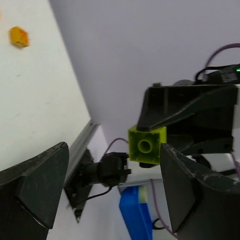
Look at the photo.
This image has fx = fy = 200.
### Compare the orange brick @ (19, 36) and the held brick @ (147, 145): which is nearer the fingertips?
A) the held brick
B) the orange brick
A)

